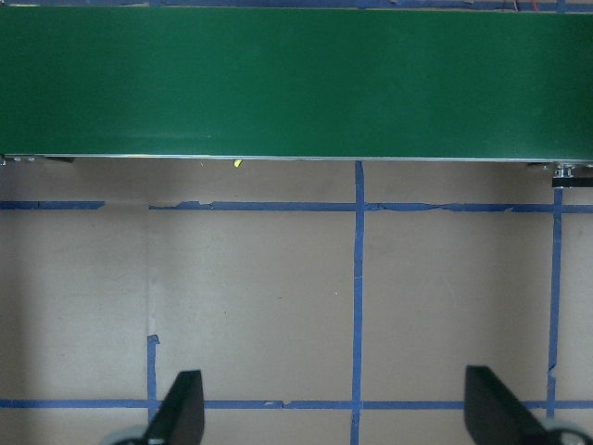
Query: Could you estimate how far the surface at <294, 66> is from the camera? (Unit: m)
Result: The camera is 0.432 m from the surface at <294, 66>.
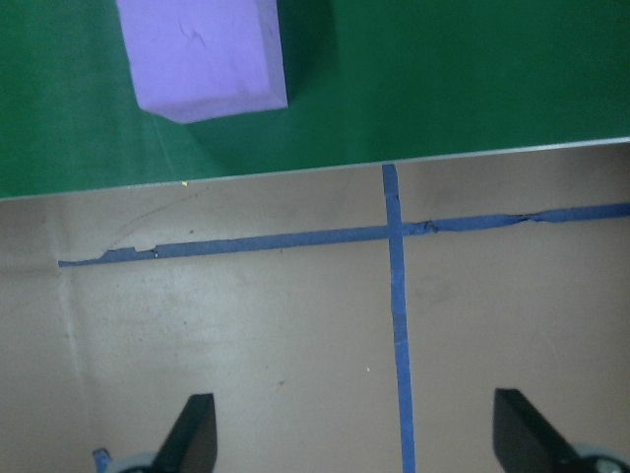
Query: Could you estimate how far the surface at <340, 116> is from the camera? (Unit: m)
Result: The camera is 0.239 m from the surface at <340, 116>.
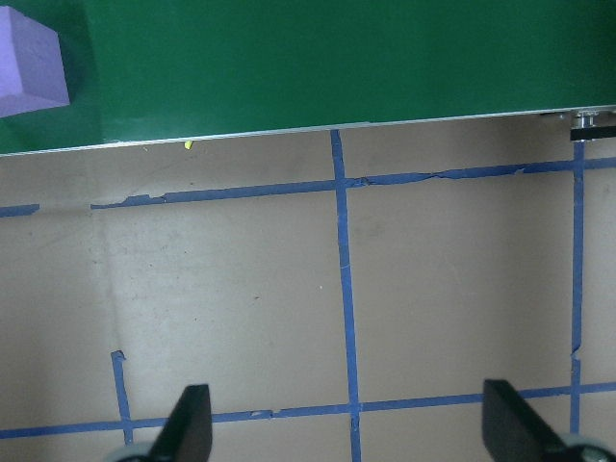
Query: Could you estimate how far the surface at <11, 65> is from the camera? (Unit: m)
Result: The camera is 0.308 m from the surface at <11, 65>.
